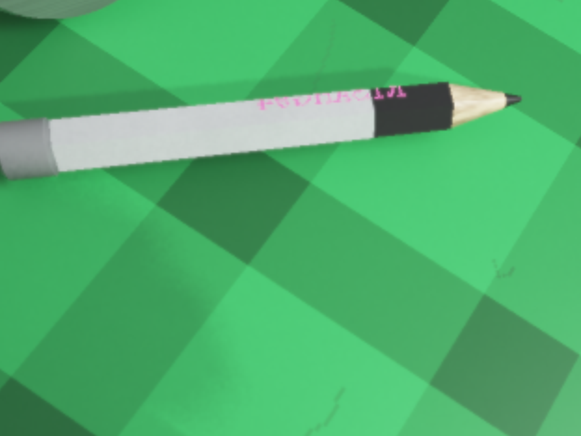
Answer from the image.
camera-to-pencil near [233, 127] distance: 123 millimeters
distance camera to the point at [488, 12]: 149 millimeters
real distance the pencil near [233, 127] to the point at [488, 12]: 63 millimeters
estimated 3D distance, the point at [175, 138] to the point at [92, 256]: 25 millimeters
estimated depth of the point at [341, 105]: 126 millimeters
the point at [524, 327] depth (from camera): 120 millimeters
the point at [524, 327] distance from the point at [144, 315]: 67 millimeters
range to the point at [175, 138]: 123 millimeters
